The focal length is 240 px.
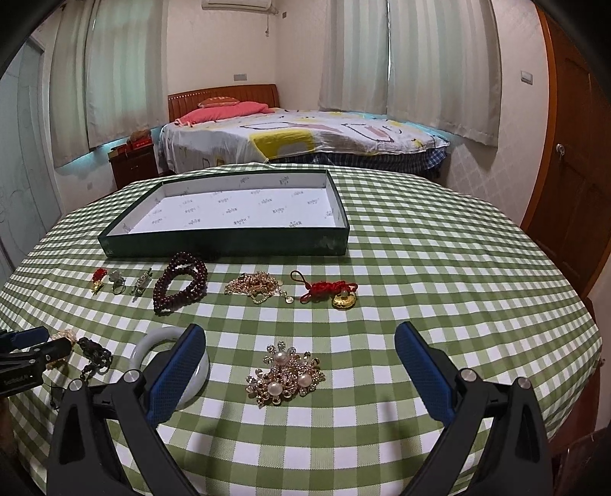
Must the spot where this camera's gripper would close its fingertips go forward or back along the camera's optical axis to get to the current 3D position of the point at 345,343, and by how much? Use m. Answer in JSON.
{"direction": "forward", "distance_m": 0.038}

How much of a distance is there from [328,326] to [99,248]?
365mm

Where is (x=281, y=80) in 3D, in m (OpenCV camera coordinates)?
(-0.208, -2.250, 2.264)

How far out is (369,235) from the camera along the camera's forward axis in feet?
0.945

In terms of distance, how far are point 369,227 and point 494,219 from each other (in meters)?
0.324

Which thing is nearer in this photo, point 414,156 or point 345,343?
point 345,343

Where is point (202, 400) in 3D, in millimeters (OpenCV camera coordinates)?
(-65, 94, 128)

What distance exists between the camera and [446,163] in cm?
133.7

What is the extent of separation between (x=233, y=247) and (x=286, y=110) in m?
2.618

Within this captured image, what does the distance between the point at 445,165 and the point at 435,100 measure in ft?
1.586

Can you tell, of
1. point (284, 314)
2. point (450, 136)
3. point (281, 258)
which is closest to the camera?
point (284, 314)

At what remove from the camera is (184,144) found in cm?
115.0

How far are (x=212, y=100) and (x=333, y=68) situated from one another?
1200 millimetres

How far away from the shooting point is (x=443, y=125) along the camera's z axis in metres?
1.153

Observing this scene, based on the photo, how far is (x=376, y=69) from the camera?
1284 mm

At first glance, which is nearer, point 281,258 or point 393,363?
point 393,363

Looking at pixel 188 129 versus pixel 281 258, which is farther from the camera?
pixel 188 129

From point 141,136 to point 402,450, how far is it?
8.259 ft

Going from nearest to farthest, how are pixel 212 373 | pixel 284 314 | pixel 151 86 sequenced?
pixel 212 373 → pixel 284 314 → pixel 151 86

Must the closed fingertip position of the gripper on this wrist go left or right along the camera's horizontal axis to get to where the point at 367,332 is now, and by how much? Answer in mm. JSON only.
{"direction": "right", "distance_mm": 53}

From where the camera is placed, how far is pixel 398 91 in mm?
1294

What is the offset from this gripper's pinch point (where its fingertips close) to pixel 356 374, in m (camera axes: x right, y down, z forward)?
(0.039, 0.042, 0.017)

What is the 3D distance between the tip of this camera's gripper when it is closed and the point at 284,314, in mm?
63

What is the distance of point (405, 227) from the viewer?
0.306 meters

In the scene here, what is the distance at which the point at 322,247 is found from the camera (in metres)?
0.247

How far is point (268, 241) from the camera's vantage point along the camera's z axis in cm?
24.3

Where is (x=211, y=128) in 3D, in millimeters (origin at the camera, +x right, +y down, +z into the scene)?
(-370, -570, 835)
